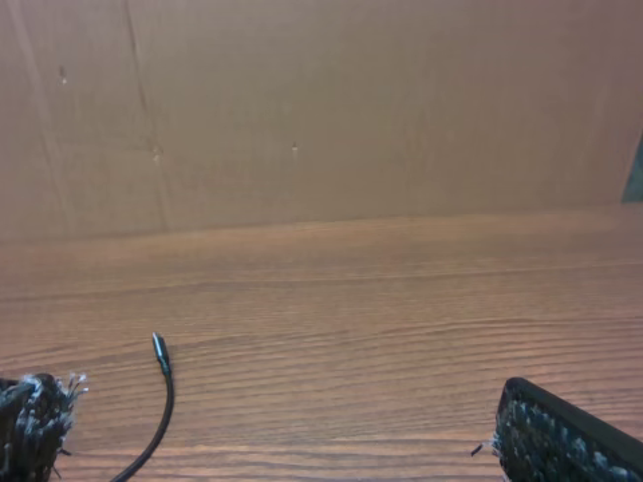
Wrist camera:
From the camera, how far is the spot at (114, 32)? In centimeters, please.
52 centimeters
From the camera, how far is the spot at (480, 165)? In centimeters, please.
63 centimeters
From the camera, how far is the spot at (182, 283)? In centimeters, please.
49 centimeters
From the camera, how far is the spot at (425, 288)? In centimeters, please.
47 centimeters
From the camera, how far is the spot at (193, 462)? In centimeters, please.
29 centimeters
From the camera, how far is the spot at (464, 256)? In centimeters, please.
53 centimeters
